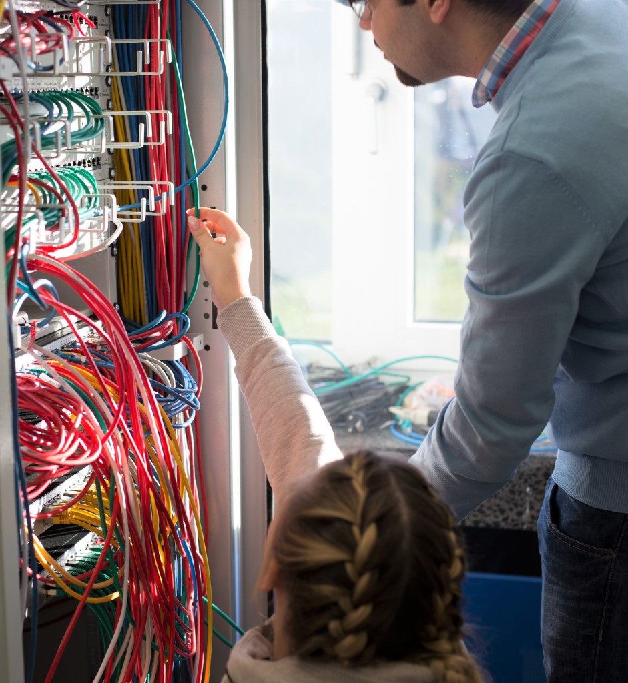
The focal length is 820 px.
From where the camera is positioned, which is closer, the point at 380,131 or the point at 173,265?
the point at 173,265

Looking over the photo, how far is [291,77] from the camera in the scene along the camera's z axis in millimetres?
2061

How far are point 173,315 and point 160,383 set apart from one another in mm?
143

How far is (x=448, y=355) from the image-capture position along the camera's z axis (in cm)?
235

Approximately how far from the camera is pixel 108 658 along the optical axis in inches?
54.3

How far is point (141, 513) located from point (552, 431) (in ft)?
2.31

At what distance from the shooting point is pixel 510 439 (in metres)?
1.17

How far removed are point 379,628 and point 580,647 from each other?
0.59m

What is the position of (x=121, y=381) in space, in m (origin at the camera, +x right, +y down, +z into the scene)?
(-0.31, 0.06, 1.33)

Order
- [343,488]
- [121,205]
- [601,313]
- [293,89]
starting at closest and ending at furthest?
[343,488] < [601,313] < [121,205] < [293,89]

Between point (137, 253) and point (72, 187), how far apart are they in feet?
1.17

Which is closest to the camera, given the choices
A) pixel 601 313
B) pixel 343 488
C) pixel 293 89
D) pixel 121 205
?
pixel 343 488

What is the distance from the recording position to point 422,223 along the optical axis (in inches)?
90.1

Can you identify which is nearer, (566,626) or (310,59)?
(566,626)

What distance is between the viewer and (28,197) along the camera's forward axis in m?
1.26

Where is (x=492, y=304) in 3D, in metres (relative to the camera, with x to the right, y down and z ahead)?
(0.24, -0.05, 1.10)

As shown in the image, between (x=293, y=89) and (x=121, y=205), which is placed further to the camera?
(x=293, y=89)

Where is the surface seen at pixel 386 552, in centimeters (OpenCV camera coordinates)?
(8, 22, 87)

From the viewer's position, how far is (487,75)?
1200 millimetres

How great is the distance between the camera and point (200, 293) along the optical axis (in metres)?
1.75

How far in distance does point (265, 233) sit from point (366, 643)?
3.59 feet

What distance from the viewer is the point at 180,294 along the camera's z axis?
5.55 feet

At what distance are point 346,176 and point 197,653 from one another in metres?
1.28
